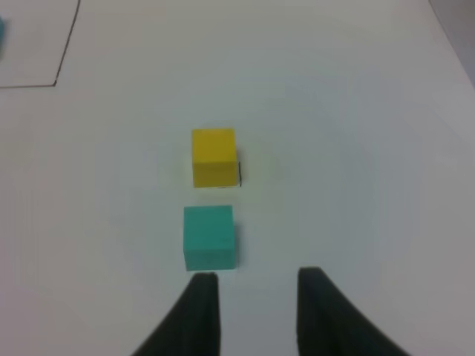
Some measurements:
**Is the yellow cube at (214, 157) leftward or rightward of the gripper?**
Left.

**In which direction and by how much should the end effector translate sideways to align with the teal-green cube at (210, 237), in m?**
0.019 m left.

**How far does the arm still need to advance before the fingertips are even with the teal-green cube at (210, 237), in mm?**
Around 212 mm.

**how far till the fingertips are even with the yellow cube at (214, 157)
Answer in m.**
Around 0.281 m.

